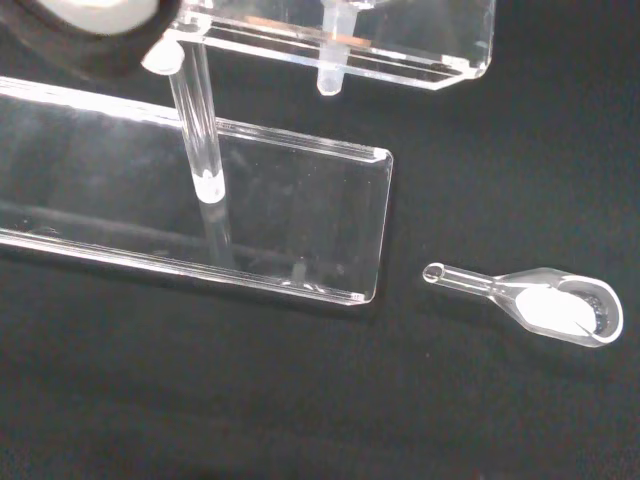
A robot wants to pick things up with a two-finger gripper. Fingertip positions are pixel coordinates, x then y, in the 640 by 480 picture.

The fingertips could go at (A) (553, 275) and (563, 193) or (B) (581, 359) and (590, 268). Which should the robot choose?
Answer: B

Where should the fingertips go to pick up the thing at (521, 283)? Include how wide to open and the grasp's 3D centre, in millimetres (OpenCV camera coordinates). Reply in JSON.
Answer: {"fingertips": [[518, 243], [607, 381]], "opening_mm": 85, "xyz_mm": [130, 37, 336]}

